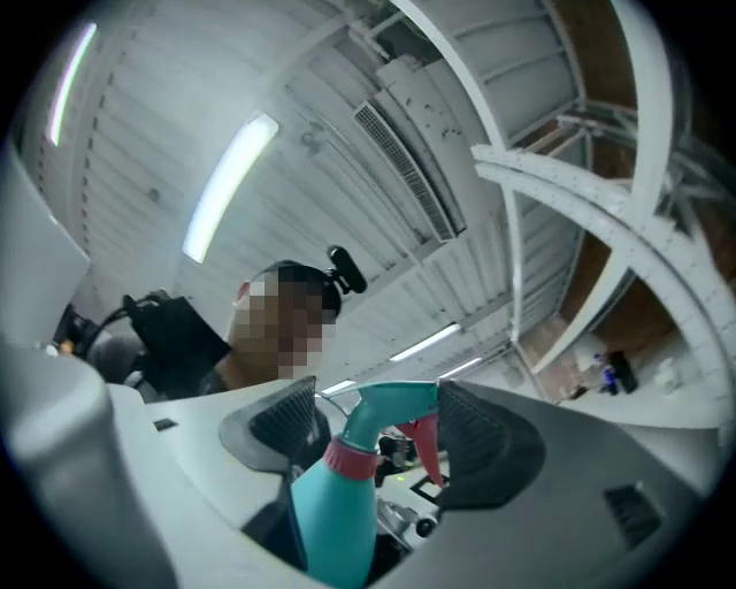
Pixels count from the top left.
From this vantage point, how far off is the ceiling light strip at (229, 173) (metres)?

0.734

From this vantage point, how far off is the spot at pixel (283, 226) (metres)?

1.432

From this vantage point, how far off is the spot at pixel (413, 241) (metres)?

1.785

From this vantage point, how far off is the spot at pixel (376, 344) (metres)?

3.177

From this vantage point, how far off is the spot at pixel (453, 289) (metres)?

2.472

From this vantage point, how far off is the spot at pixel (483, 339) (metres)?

4.187

